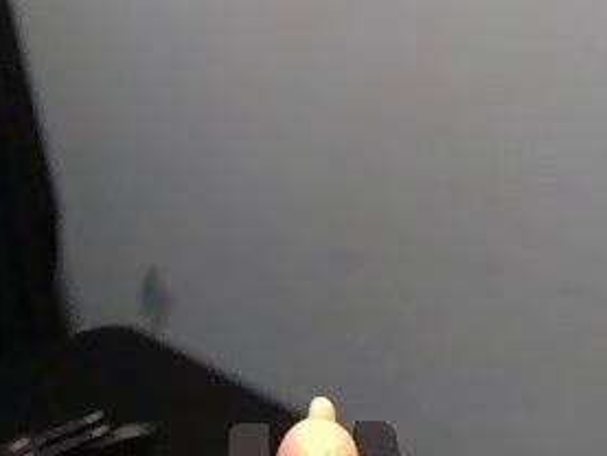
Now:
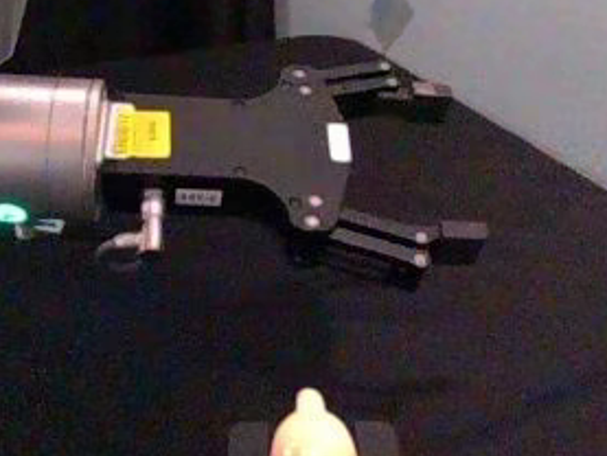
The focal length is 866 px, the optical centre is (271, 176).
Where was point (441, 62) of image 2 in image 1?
[204, 337]
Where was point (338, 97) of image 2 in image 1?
out of view
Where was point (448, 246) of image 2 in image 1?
out of view
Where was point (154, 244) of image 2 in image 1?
out of view
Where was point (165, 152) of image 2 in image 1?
out of view
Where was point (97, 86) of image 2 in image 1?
out of view
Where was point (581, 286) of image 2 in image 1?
out of view
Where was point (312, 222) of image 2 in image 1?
out of view
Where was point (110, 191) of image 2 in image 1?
out of view
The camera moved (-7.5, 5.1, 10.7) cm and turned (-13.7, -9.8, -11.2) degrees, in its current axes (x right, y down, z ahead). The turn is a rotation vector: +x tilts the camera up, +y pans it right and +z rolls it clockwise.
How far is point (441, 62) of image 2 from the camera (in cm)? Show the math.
Match in image 1: (204, 337)
Lens distortion: small
Without the rotation = (204, 337) rotated by (13.7, 9.8, 11.2) degrees = (343, 127)
Disparity in x = 343 - 441 = -98 px
Pixels from centre = 343 - 271 = 72 px
Depth = (focal length * move right - pixels from centre * move ahead) / disparity = (866 * (-7.5) - 72 * 10.7) / (-98) = (-6495 - 770.4) / (-98) = -7265.4 / (-98) = 74.1 cm
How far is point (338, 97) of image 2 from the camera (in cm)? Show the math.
Match in image 1: out of view, so can't triangulate
Depth by eye ~ 36.7 cm
